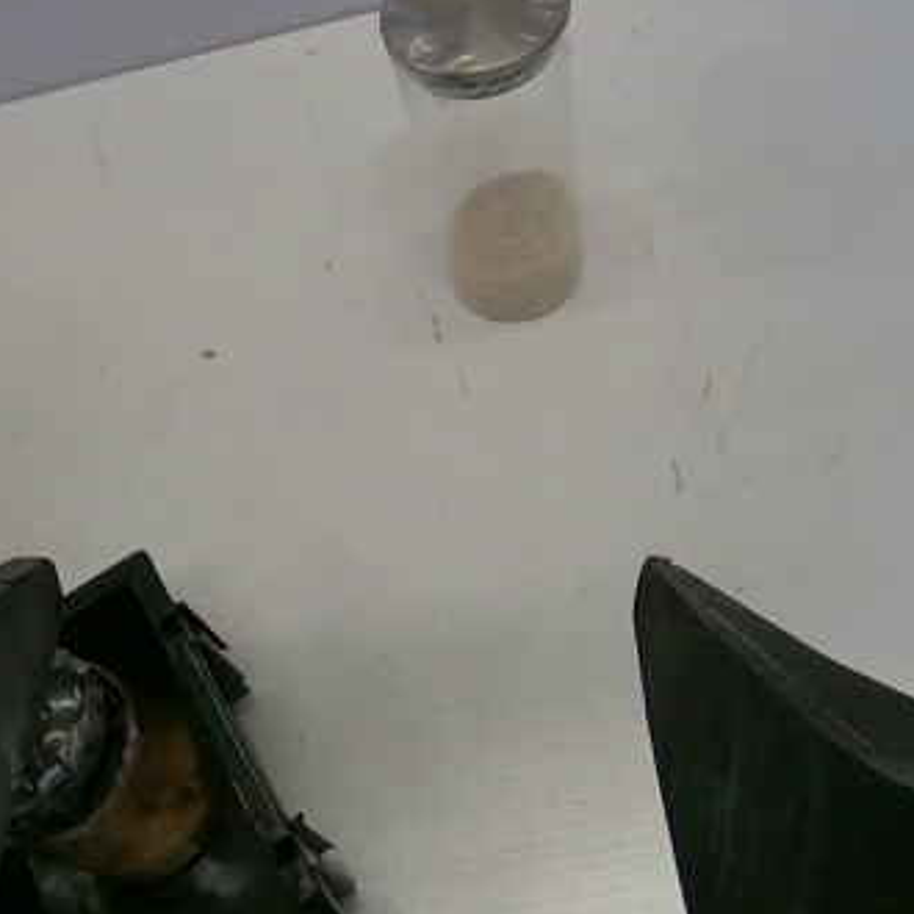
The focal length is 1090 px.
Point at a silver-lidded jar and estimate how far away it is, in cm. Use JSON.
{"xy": [477, 18], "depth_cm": 38.1}
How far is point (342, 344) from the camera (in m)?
0.517
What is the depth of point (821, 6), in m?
0.558
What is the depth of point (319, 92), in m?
0.601
